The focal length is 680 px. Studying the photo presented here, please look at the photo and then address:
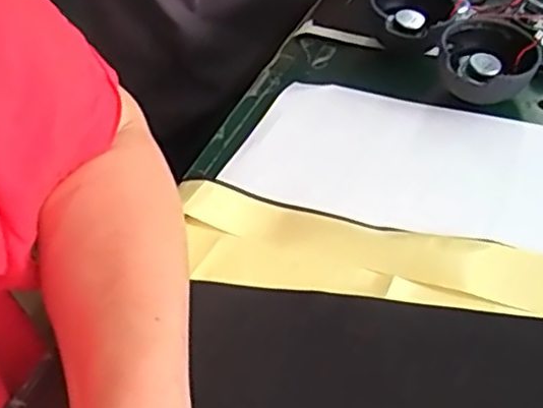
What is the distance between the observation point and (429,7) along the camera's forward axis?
0.494 metres

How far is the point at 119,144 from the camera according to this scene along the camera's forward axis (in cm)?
34.4

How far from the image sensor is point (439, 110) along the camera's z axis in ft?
1.471

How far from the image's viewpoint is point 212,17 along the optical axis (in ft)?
2.363

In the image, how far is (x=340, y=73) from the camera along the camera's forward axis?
488 mm

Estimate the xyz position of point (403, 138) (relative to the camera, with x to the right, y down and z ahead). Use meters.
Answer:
(0.088, -0.043, 0.457)

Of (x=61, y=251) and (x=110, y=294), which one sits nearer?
(x=110, y=294)

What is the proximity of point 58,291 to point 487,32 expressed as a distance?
0.318 meters

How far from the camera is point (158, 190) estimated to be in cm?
33.3

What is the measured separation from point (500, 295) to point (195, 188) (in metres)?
0.185

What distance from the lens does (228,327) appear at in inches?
13.12

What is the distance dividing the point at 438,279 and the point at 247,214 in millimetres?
120

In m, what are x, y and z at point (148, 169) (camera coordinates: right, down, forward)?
(-0.062, -0.017, 0.342)

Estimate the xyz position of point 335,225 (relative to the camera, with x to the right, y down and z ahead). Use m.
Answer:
(0.035, 0.012, 0.375)

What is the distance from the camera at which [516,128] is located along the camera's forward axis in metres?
0.434

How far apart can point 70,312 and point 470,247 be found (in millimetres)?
195

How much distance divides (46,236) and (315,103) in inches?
8.73

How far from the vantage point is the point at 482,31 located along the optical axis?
0.450 m

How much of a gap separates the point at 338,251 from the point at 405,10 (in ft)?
0.712
